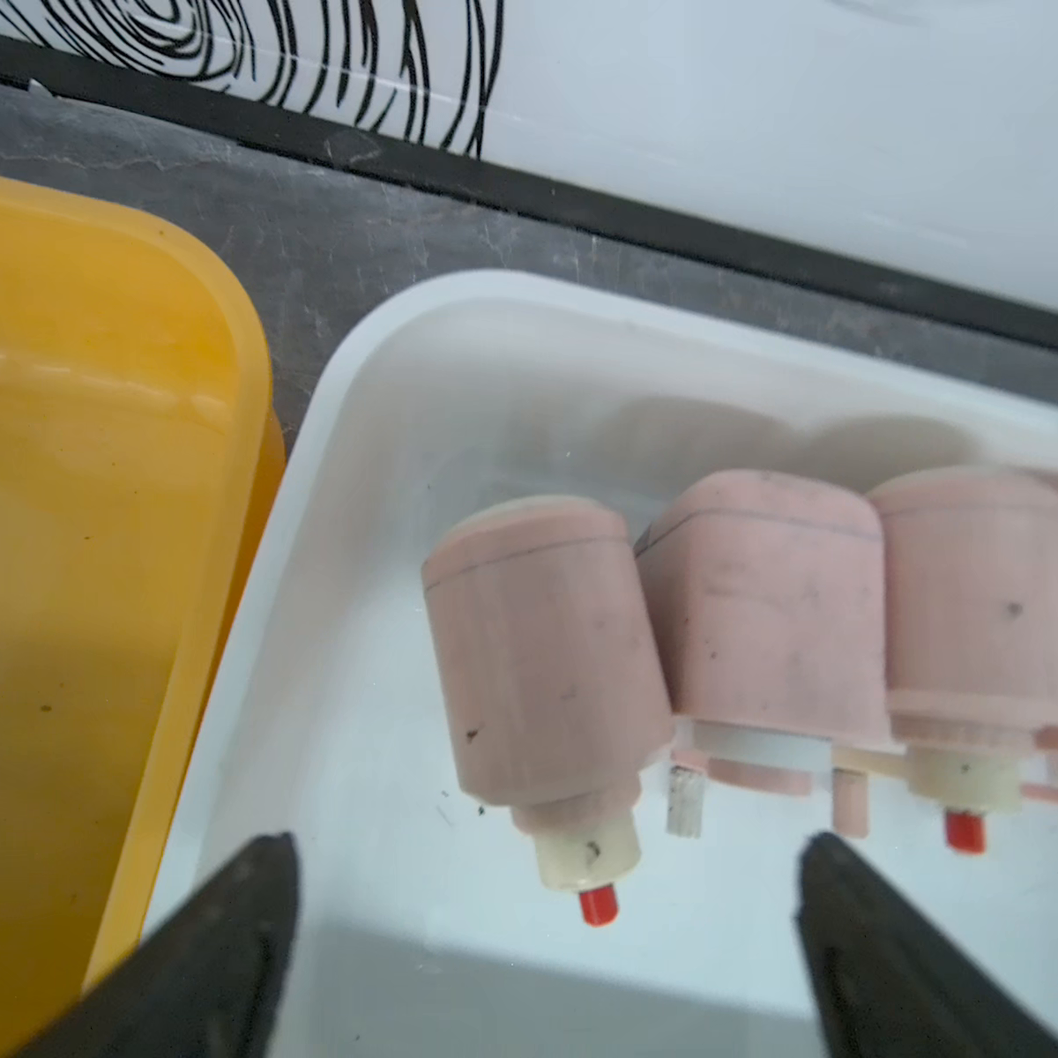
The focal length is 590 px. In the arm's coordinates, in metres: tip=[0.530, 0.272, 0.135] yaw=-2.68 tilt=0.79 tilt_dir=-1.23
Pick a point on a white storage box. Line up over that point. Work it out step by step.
White storage box: pixel (502, 387)
Spot straight below the gripper: (526, 824)
Error right in the picture: about -0.007 m
Error up in the picture: about 0.122 m
Picture right, in the arm's axes = (cos(yaw), sin(yaw)) = (cos(-2.68), sin(-2.68)) = (-0.895, -0.445)
Picture up, in the arm's axes = (-sin(yaw), cos(yaw)) = (0.445, -0.895)
Move = error right * picture right + error up * picture up = -0.007 * (-0.895, -0.445) + 0.122 * (0.445, -0.895) = (0.061, -0.106) m
Goal = tip + move = (0.530, 0.272) + (0.061, -0.106) = (0.591, 0.166) m
Length of the move = sqrt(0.061^2 + (-0.106)^2) = 0.122 m
Lined up to begin with (within 0.02 m)? 0.122 >= 0.02, so no
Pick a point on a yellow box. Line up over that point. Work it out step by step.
Yellow box: pixel (2, 435)
Spot straight below the gripper: (526, 824)
Error right in the picture: about -0.180 m
Error up in the picture: about 0.110 m
Picture right, in the arm's axes = (cos(yaw), sin(yaw)) = (cos(-2.68), sin(-2.68)) = (-0.895, -0.445)
Picture up, in the arm's axes = (-sin(yaw), cos(yaw)) = (0.445, -0.895)
Move = error right * picture right + error up * picture up = -0.180 * (-0.895, -0.445) + 0.110 * (0.445, -0.895) = (0.210, -0.018) m
Goal = tip + move = (0.530, 0.272) + (0.210, -0.018) = (0.740, 0.254) m
Length of the move = sqrt(0.210^2 + (-0.018)^2) = 0.211 m
Lined up to begin with (within 0.02 m)? 0.211 >= 0.02, so no
